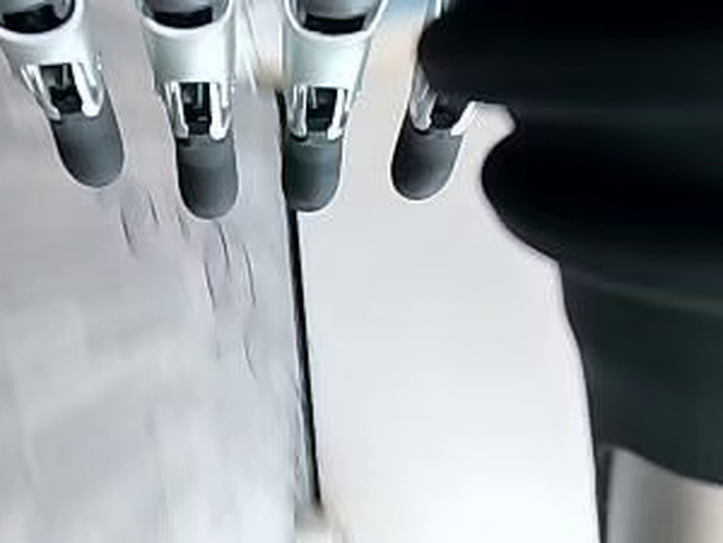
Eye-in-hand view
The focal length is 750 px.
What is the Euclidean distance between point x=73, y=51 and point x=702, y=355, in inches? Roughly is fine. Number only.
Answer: 4
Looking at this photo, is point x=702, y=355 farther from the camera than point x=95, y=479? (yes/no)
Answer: No.
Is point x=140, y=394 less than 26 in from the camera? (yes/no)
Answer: No.
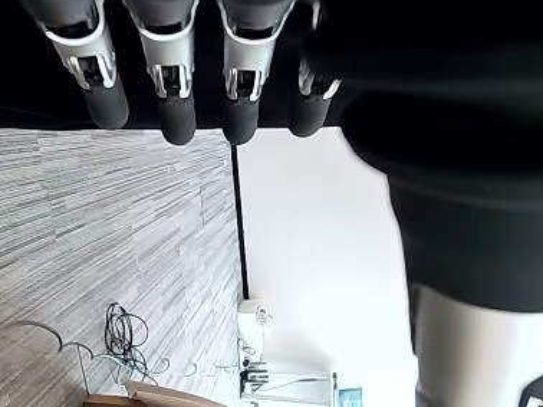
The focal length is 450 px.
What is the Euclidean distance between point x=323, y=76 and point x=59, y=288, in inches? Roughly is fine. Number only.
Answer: 43
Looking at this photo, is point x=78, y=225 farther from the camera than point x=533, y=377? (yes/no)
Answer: Yes.
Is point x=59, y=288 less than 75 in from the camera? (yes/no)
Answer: Yes.
